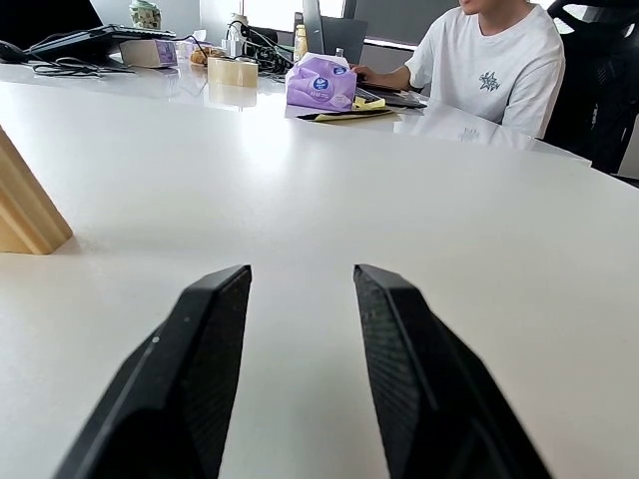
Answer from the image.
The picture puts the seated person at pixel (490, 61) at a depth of 0.844m.
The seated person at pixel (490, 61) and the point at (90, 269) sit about 1.070m from each other.
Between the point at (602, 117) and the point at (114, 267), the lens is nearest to the point at (114, 267).
